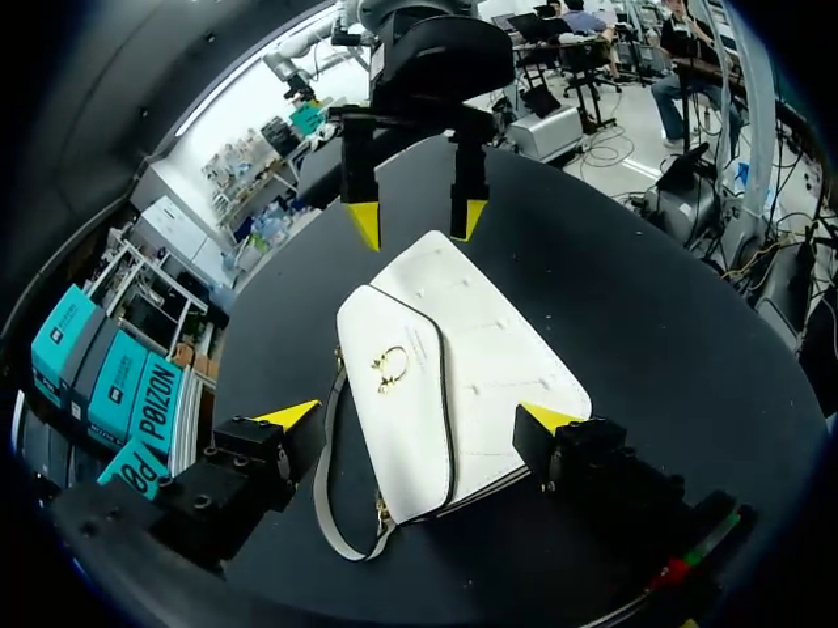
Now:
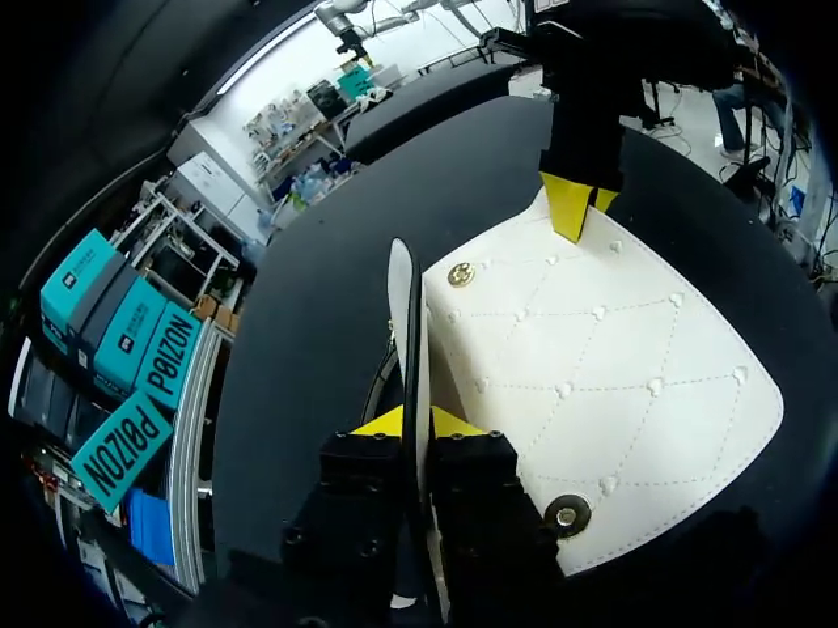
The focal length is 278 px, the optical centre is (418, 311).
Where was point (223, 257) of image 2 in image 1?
[192, 302]
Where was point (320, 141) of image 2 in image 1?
[276, 179]
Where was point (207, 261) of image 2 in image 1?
[177, 307]
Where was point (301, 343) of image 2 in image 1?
[273, 382]
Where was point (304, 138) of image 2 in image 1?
[260, 176]
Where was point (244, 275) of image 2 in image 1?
[214, 319]
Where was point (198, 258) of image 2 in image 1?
[168, 305]
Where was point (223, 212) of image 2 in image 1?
[188, 257]
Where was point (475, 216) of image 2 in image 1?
hidden
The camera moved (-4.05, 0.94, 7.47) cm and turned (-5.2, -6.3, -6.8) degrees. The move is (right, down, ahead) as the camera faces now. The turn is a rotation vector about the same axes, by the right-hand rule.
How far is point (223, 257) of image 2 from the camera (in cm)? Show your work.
In image 1: (192, 302)
Lens distortion: too large to triangulate
Estimated depth ~ 290.2 cm
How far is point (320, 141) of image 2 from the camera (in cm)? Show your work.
In image 1: (276, 179)
Lens distortion: too large to triangulate
Estimated depth ~ 374.8 cm
